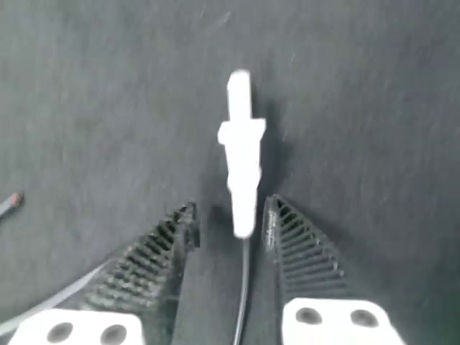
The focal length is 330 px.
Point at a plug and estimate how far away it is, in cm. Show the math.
Location: (241, 144)
Opposite edges: (232, 223), (247, 71)
Apparent size = √((247 - 232)² + (223 - 71)²) = 153 px
Physical size ≈ 5.7 cm
Distance = focal length × physical size / apparent size = 330 × 5.7 / 153 = 12.3 cm
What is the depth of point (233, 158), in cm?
12.0
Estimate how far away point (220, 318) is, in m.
0.129
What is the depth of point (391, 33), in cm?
11.5
